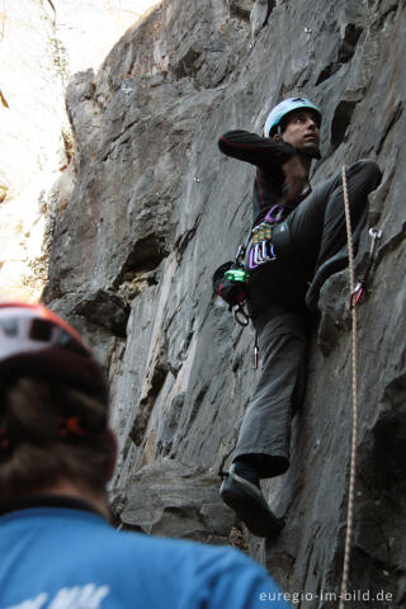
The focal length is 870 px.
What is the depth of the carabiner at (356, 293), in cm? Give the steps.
Endpoints: (362, 283), (350, 307)
Real size ~ 13.4 cm
Apparent size = sqrt((362 - 350)**2 + (307 - 283)**2) = 27 px
Depth = focal length * real size / apparent size = 870 * 13.4 / 27 = 431.8 cm
